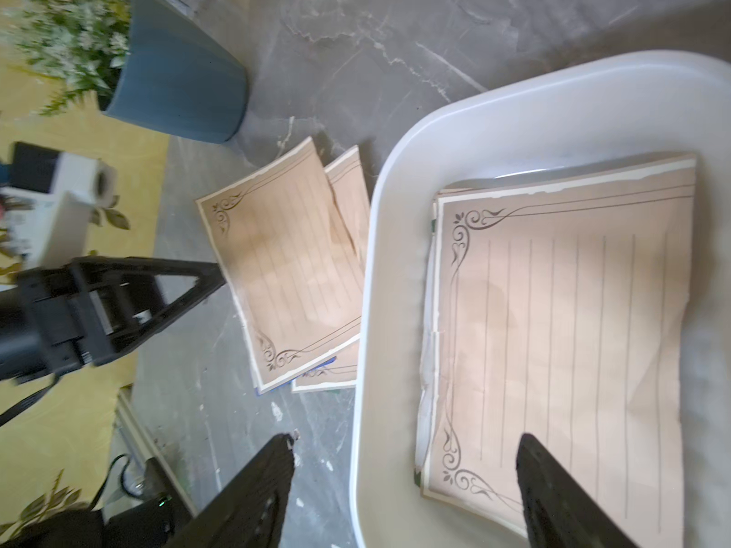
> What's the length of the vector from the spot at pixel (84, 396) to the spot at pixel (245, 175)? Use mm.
498 millimetres or so.
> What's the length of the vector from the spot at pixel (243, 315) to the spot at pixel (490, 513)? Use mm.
303 millimetres or so.
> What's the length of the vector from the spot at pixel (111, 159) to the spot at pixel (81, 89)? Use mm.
267 millimetres or so.
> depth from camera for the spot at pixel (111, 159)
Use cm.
56.2 centimetres.
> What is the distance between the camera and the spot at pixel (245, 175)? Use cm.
Looks like 41.9 centimetres.
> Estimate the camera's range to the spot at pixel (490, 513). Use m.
The camera is 0.176 metres from the spot at pixel (490, 513).
